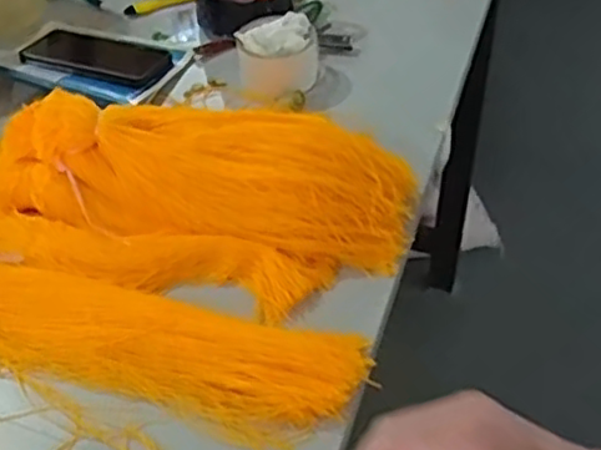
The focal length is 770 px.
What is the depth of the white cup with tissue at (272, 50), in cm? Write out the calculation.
Edges: (288, 12), (287, 97)
Physical span ≈ 9.2 cm
Span in pixels = √((288 - 287)² + (97 - 12)²) = 85 px
Distance from the camera = focal length × physical span / span in pixels = 770 × 9.2 / 85 = 83.3 cm
